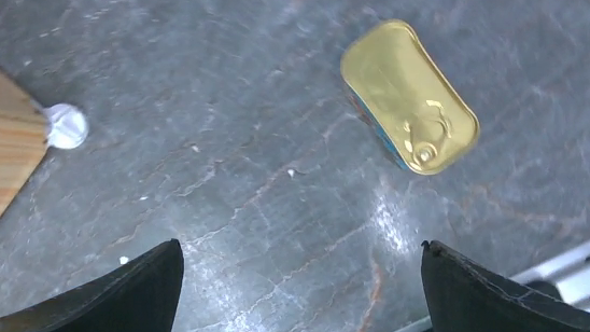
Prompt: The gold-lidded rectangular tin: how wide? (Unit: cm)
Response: approximately 5.4 centimeters

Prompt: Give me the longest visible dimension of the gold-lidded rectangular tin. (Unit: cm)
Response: approximately 10.1 centimeters

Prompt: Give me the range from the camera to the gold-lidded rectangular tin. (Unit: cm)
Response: approximately 27.9 centimeters

